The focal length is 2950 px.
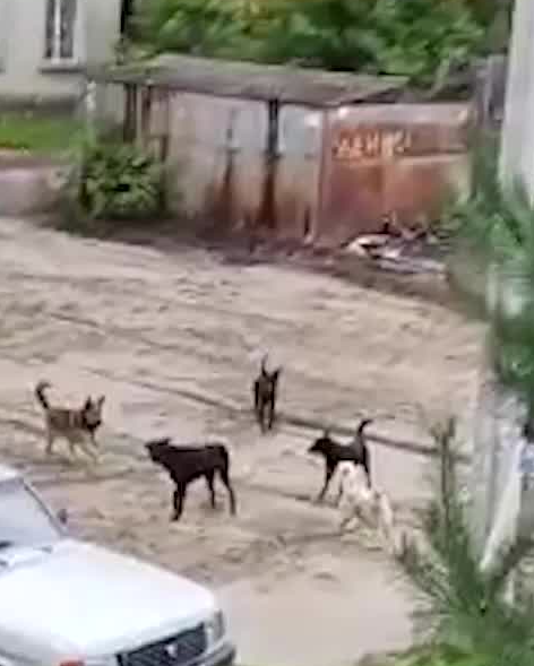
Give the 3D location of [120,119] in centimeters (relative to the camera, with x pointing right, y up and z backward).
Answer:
(-180, 262, -3628)

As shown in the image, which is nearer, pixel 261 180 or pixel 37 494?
pixel 37 494

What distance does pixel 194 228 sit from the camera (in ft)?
118

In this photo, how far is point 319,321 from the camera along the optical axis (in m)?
30.8

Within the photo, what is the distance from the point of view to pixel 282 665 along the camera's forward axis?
18.3m

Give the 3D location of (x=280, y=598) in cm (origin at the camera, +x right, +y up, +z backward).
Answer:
(9, -179, -1982)

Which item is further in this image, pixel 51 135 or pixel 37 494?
pixel 51 135

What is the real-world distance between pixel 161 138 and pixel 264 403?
11671 mm

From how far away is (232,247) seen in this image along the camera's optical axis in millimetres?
35149

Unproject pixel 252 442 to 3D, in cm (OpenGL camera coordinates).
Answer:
(-12, -92, -2467)

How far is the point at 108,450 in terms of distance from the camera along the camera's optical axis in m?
23.9

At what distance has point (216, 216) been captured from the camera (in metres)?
35.9

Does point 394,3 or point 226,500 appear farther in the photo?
point 394,3

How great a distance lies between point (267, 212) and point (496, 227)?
28848mm

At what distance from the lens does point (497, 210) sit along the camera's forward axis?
6.49 m

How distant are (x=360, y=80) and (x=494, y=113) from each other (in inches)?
553

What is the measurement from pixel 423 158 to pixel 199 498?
14104 millimetres

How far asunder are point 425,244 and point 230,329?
508 centimetres

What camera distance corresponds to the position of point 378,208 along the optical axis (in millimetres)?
35302

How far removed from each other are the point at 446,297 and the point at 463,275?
252 millimetres

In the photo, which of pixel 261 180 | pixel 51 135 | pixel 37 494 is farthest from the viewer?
pixel 51 135

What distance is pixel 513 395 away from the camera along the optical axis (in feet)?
21.5

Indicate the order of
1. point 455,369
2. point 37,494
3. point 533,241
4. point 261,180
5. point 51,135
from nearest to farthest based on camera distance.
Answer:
point 533,241 < point 37,494 < point 455,369 < point 261,180 < point 51,135
